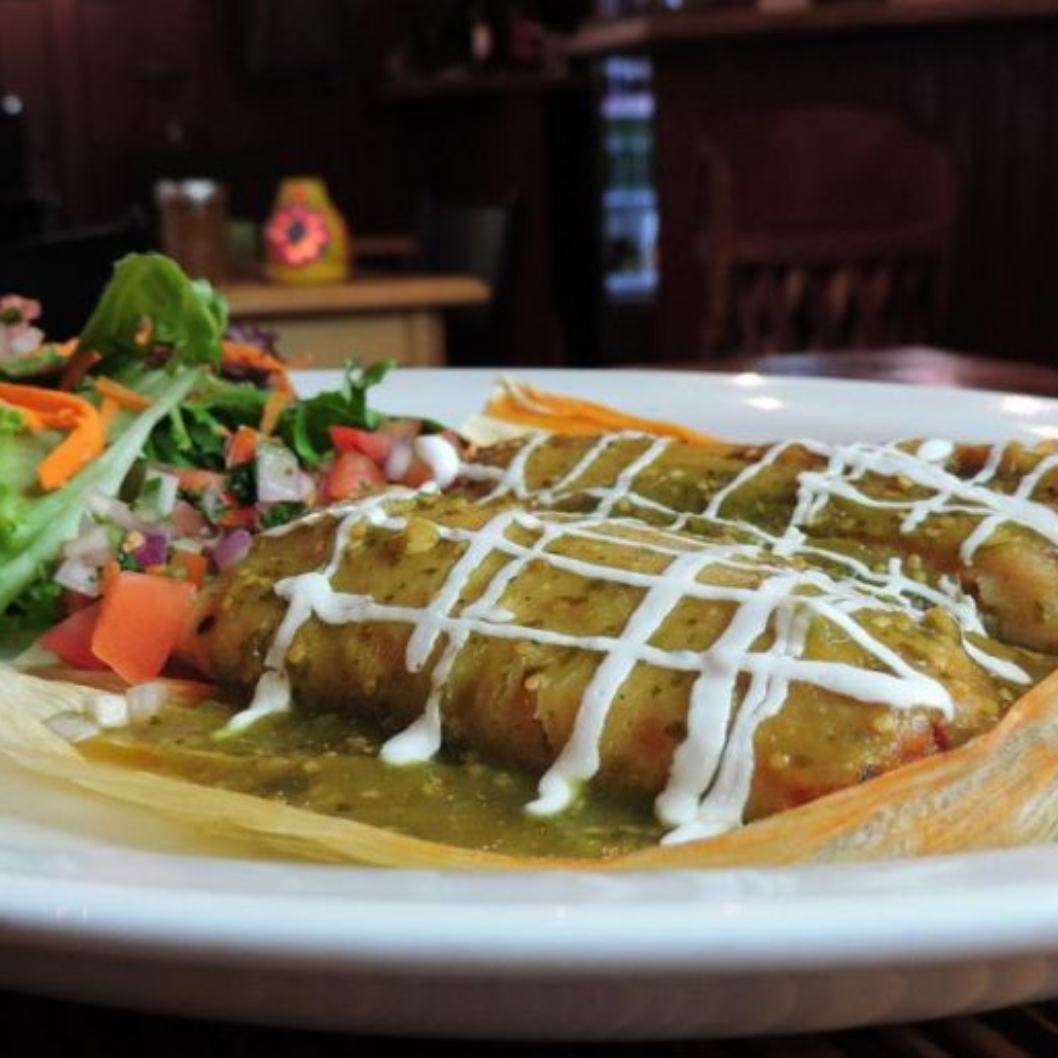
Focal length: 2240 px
the diced tomato at column 140, row 622 depth - 14 inches
distance to pixel column 254, row 484 minus distance to pixel column 927, row 530 - 2 inches
pixel column 507, row 546 → pixel column 254, row 484 length - 4 inches
3D distance between pixel column 927, row 530 and the lettuce leaf at column 40, row 525 - 6 inches
the lettuce leaf at column 40, row 525 farther than pixel column 507, row 546 by - 2 inches
